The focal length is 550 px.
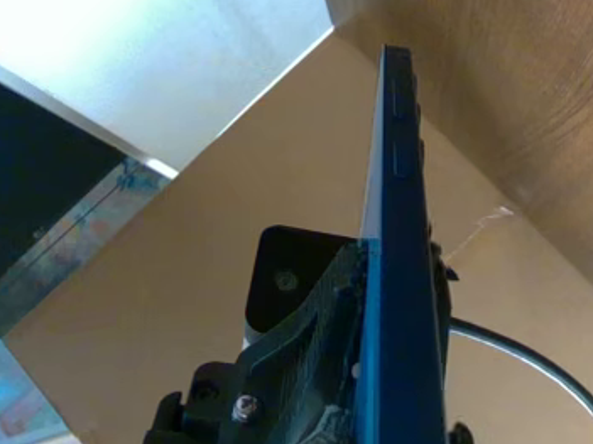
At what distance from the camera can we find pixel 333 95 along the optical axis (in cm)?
92.3

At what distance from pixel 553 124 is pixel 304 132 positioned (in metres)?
0.476

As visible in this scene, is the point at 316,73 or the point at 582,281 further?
the point at 316,73

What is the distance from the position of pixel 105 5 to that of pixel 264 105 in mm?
373

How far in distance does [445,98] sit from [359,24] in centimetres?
18.3

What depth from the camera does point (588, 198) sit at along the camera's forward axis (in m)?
0.568

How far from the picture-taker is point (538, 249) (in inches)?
31.26

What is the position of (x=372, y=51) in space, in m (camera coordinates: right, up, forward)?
(0.121, 0.266, 0.851)

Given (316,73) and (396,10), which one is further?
(316,73)

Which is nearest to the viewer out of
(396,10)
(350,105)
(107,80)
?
(396,10)

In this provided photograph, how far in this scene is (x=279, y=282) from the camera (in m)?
0.198

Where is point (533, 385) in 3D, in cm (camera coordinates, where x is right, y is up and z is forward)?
(35.1, -24.4, 76.7)

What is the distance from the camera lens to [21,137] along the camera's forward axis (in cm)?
95.8

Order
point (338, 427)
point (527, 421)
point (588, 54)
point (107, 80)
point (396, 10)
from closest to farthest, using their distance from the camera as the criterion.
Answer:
1. point (338, 427)
2. point (588, 54)
3. point (396, 10)
4. point (107, 80)
5. point (527, 421)

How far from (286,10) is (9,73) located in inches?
15.34

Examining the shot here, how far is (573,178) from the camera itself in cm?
56.3

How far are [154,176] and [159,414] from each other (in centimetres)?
85.2

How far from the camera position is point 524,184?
710 mm

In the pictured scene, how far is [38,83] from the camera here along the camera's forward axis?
2.067 ft

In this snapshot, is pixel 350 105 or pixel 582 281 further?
pixel 350 105

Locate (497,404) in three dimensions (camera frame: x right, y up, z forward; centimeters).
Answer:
(29.9, -27.2, 77.5)

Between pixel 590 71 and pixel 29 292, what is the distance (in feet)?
3.109

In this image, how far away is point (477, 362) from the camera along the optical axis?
2.591 feet
